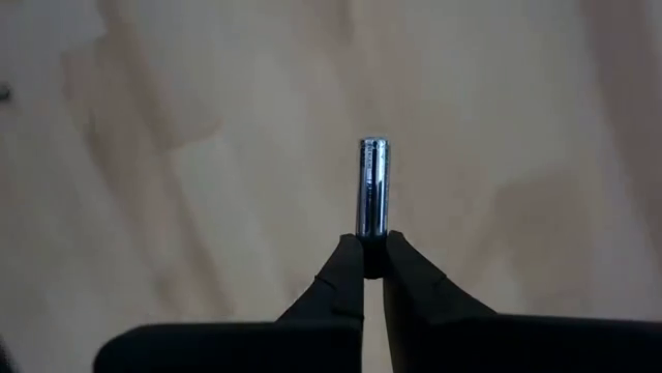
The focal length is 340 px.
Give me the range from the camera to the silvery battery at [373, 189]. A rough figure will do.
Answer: Approximately 10 centimeters
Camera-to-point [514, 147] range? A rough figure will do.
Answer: Approximately 19 centimeters
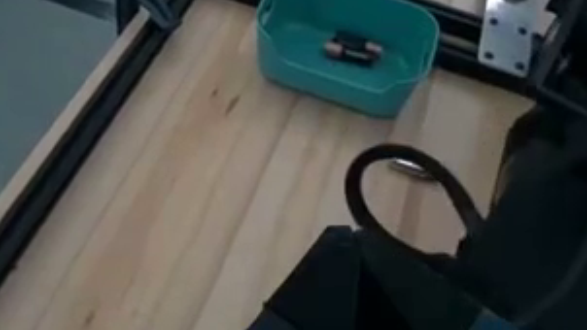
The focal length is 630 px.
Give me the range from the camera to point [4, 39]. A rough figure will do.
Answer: Approximately 167 centimeters
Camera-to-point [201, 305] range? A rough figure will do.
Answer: Approximately 44 centimeters
